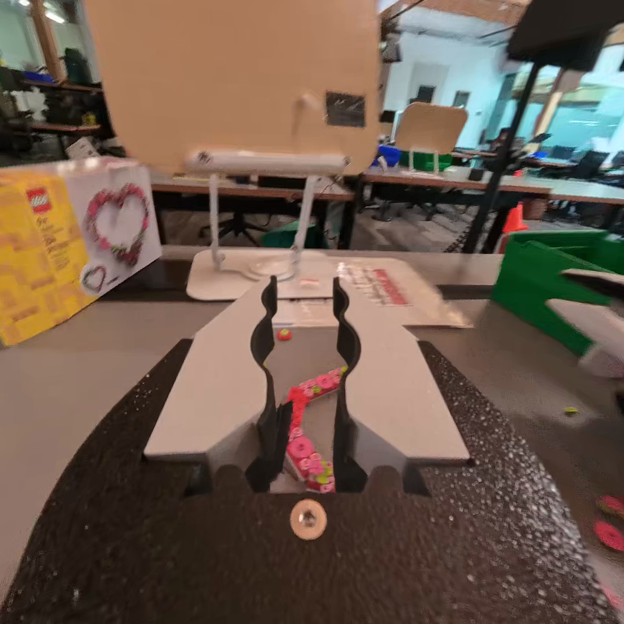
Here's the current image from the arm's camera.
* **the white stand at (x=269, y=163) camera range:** 36cm
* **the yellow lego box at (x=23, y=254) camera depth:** 27cm
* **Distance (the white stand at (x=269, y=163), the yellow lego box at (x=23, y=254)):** 26cm
